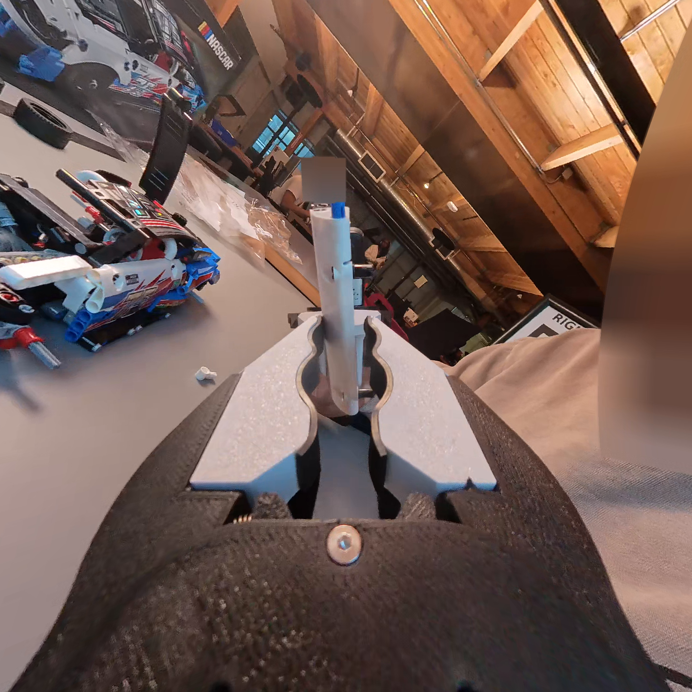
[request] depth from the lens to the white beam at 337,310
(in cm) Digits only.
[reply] 13.2
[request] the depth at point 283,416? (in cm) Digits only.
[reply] 7.9
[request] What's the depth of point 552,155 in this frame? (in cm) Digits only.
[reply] 338.5
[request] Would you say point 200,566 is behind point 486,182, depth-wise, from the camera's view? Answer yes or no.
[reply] No.
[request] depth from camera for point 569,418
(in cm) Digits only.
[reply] 25.1
